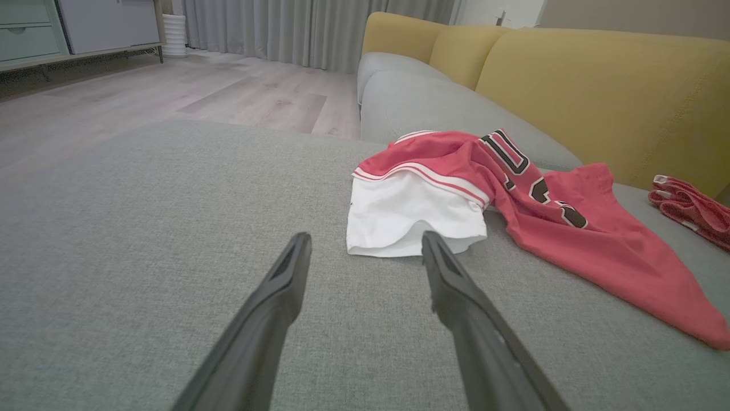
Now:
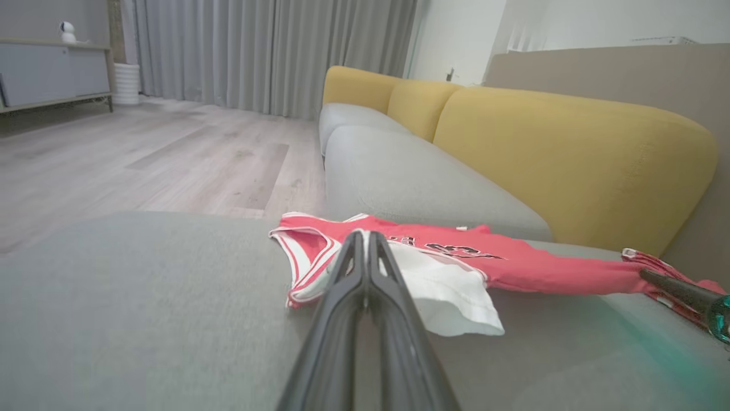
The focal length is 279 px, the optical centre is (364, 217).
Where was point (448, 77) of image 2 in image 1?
[498, 22]
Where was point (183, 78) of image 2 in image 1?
[226, 30]
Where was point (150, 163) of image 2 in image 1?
[198, 108]
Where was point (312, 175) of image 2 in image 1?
[348, 124]
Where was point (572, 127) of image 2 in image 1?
[624, 62]
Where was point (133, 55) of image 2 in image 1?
[179, 5]
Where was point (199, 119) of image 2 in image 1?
[242, 70]
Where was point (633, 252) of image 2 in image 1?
[665, 178]
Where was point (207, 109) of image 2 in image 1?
[249, 62]
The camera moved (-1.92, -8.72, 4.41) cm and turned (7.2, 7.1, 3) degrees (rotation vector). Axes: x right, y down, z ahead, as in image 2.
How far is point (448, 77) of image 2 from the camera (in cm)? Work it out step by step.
In image 1: (498, 22)
Lens distortion: small
Without the rotation = (498, 22) rotated by (-7.2, -7.1, -3) degrees = (442, 72)
Disparity in x = 442 − 448 = -6 px, too small to triangulate
Estimated depth ≈ 220.9 cm
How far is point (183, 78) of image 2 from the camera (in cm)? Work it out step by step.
In image 1: (226, 30)
Lens distortion: small
Without the rotation = (226, 30) rotated by (-7.2, -7.1, -3) degrees = (183, 74)
Disparity in y = 74 − 78 = -4 px, too small to triangulate
Estimated depth ≈ 314.3 cm
